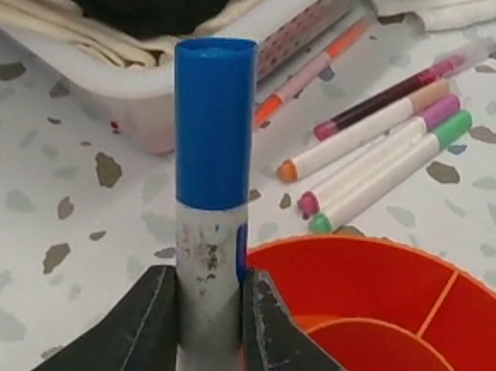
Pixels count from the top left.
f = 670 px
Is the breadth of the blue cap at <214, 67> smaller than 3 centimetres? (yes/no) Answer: yes
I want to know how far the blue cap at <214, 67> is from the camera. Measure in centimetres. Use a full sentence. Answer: Seen from the camera, the blue cap at <214, 67> lies at a depth of 11.6 centimetres.
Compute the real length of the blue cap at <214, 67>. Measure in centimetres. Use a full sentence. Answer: The maximum extent of the blue cap at <214, 67> is roughly 3.2 centimetres.
